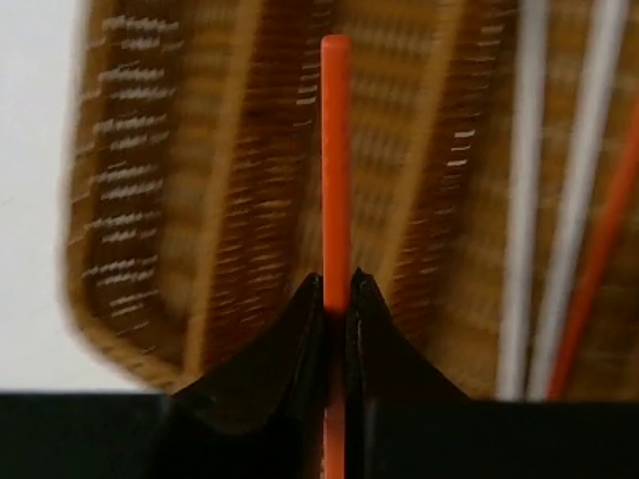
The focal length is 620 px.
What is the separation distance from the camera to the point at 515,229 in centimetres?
25.1

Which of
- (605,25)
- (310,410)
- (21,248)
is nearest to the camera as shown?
(310,410)

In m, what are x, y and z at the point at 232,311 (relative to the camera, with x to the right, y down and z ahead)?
(-0.042, 0.035, 0.306)

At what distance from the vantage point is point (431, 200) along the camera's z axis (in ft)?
0.79

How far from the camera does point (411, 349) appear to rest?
3.81 inches

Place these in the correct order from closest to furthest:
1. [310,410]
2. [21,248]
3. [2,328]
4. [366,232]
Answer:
1. [310,410]
2. [366,232]
3. [21,248]
4. [2,328]

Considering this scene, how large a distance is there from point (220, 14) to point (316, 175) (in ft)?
0.33

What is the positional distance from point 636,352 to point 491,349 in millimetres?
62

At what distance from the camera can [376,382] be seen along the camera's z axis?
0.08 meters

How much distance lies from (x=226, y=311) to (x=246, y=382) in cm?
22.2

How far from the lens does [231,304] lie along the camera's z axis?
305 millimetres

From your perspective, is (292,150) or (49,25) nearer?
(292,150)

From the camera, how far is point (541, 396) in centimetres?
25.5

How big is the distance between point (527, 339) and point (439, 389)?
0.19 meters

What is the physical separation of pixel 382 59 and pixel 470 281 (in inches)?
4.23

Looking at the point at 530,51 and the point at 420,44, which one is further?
the point at 420,44

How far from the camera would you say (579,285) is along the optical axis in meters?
0.24

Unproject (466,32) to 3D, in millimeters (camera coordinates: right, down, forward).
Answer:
(52, -73, 212)

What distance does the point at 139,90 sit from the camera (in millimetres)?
332

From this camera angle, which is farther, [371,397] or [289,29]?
[289,29]

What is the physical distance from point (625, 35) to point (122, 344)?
27.7 cm

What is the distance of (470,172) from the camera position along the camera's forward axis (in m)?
0.26

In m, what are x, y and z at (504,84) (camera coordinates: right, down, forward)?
(0.076, -0.064, 0.246)
